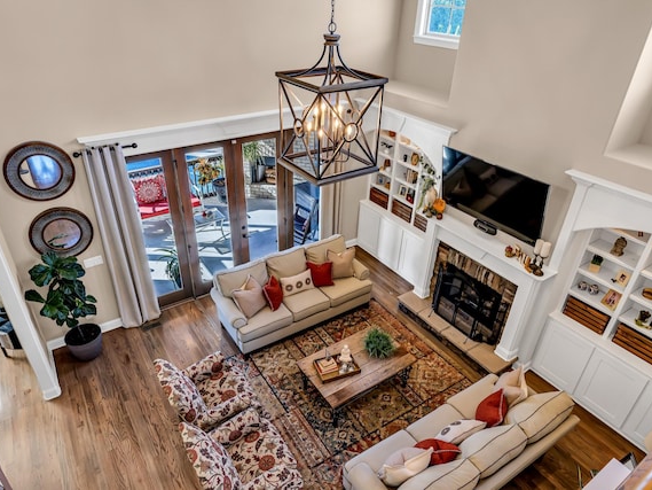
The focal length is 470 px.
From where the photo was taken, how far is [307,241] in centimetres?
790

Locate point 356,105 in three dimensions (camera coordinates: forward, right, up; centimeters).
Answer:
(692, 45, 207)

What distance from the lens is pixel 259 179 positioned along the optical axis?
681 cm

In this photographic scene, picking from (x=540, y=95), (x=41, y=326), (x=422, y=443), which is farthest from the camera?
(x=41, y=326)

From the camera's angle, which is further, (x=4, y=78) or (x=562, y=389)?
(x=562, y=389)

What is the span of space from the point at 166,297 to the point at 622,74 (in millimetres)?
5981

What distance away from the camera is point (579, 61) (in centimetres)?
446

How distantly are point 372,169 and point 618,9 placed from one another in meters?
2.72

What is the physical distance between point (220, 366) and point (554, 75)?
4.51 meters

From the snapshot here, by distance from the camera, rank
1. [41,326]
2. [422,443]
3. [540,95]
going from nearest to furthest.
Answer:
[422,443] < [540,95] < [41,326]

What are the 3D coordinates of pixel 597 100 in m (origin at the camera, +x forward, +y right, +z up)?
(4.39, 2.52, 1.34)

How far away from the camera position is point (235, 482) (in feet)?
12.0

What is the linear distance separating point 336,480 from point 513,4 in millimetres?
5127

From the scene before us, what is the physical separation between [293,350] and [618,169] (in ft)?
13.4

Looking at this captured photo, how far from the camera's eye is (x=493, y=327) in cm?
601

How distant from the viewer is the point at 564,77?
4.61 m

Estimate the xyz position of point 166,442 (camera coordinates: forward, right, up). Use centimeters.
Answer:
(484, -167, -206)

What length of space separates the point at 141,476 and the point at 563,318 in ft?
15.8

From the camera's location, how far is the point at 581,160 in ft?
15.2

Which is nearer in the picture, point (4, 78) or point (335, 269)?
point (4, 78)

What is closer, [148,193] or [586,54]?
[586,54]

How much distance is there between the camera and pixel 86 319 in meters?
6.11

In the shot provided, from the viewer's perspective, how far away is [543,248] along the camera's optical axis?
5.08 meters
